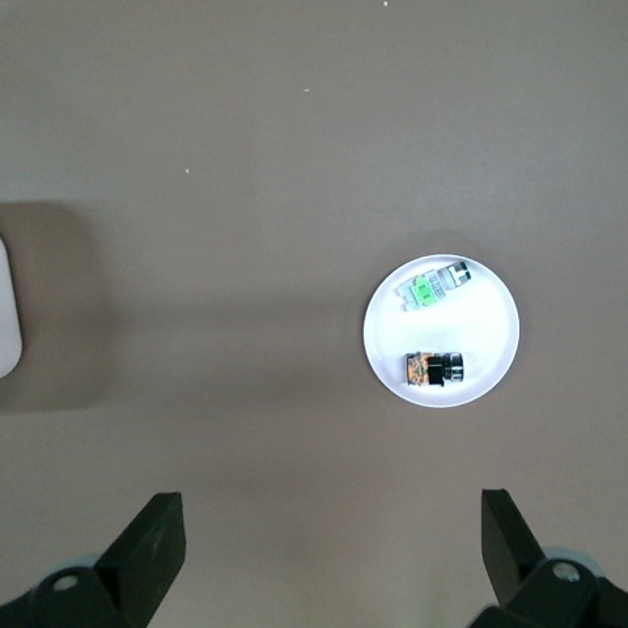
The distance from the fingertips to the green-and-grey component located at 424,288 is 433 millimetres.
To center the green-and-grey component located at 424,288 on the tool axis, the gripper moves 82 millimetres to the right and 43 millimetres up.
